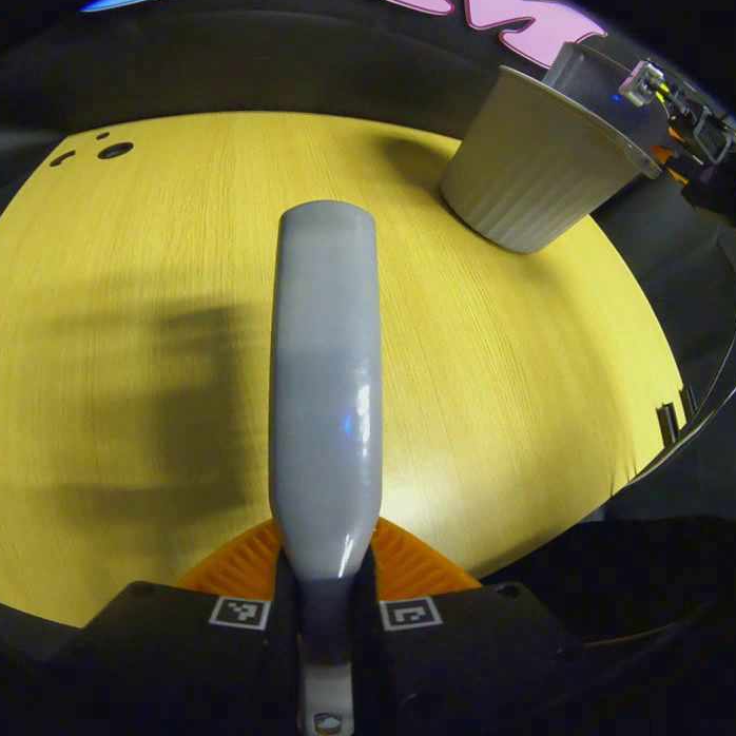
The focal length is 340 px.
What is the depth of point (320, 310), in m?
0.111
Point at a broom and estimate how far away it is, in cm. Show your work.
Pixel: (326, 378)
Edge pixels: (270, 468), (382, 468)
Size in the image = 382 - 270 = 112 px
Actual size ≈ 3.6 cm
Distance = focal length · actual size / size in the image = 340 · 3.6 / 112 = 10.9 cm
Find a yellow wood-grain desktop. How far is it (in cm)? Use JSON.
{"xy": [97, 325], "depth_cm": 23.7}
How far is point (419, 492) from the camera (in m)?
0.232
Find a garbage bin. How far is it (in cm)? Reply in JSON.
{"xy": [535, 172], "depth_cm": 24.5}
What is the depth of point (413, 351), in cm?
28.9
